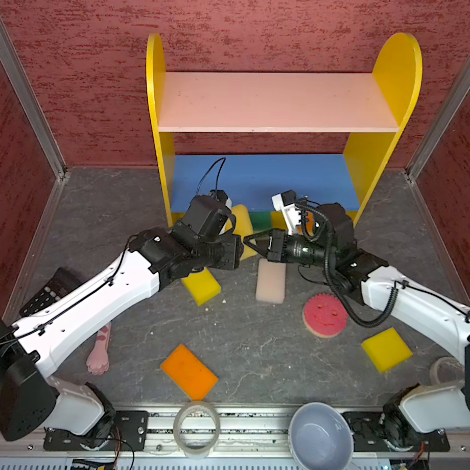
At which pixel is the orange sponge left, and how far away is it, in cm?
(186, 370), 82.2 cm
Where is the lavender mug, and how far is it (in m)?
(322, 440), 0.734 m
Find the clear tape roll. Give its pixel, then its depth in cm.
(196, 424), 77.8 cm
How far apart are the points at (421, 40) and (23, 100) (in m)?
1.073
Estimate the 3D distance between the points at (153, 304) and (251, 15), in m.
0.742
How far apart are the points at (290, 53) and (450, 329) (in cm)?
73.5
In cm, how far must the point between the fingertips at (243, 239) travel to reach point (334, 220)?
22.1
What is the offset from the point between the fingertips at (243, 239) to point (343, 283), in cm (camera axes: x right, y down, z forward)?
15.7, 5.8, -16.8
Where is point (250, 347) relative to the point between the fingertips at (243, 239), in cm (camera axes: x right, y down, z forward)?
2.0, 26.0, 7.5
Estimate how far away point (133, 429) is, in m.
0.747
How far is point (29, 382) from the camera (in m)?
0.399
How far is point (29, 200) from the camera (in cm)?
109.9
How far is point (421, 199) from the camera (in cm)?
123.5
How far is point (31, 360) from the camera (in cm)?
40.4
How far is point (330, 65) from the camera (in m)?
0.978
